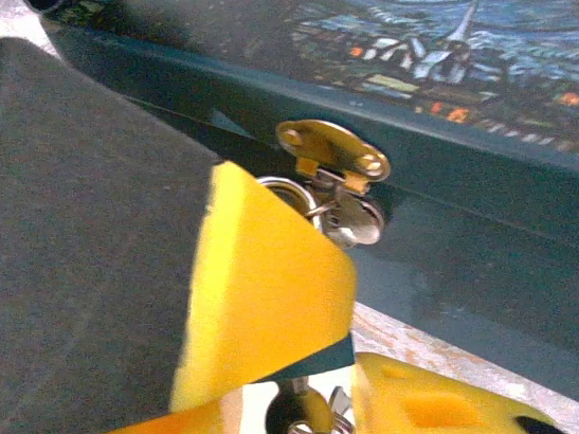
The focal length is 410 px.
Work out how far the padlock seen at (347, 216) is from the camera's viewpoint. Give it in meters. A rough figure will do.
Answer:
About 0.10 meters
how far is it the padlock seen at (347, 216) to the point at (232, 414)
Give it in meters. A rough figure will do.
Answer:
About 0.05 meters
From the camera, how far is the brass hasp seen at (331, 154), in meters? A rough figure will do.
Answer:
About 0.09 meters
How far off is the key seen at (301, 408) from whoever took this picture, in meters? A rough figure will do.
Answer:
About 0.09 meters
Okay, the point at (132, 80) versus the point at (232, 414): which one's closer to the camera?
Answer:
The point at (232, 414)
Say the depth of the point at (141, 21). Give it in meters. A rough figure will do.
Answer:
About 0.10 meters
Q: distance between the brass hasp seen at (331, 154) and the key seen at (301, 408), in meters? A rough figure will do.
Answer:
About 0.05 meters
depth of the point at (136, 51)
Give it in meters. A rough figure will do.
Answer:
About 0.10 meters
